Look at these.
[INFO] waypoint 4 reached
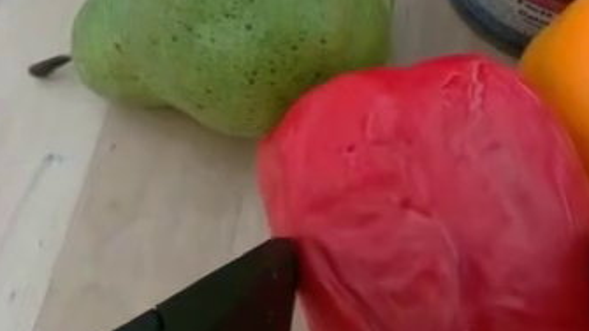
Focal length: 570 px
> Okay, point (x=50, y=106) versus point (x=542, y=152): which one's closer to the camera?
Point (x=542, y=152) is nearer.
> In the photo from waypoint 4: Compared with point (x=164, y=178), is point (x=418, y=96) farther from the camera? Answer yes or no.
No
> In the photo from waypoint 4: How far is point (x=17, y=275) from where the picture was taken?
Maybe 153 millimeters.
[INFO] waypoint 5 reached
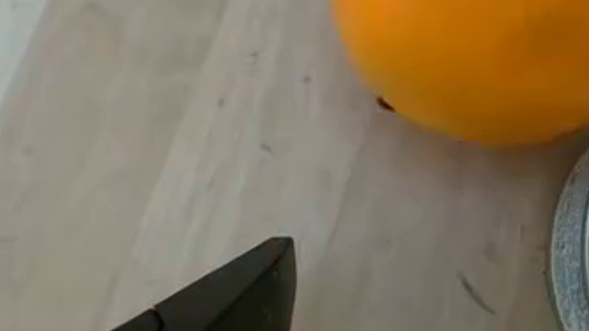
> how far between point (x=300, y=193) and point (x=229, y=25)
My estimate is 43 millimeters.
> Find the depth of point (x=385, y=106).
Around 128 millimeters.
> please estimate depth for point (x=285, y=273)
Somewhere near 100 millimeters.
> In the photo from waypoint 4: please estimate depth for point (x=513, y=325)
I'd estimate 93 millimeters.
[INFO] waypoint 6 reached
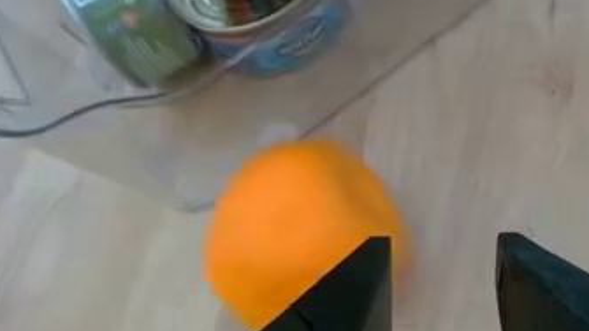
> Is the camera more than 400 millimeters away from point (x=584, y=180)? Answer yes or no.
No
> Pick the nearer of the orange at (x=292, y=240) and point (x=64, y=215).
It's the orange at (x=292, y=240).
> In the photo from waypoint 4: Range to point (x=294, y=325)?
144 millimeters from the camera.
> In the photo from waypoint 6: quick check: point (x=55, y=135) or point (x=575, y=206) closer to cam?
Looks like point (x=575, y=206).
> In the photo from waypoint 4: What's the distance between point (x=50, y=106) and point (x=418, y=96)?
Approximately 106 millimeters.
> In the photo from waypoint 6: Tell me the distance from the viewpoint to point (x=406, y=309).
About 234 millimeters from the camera.
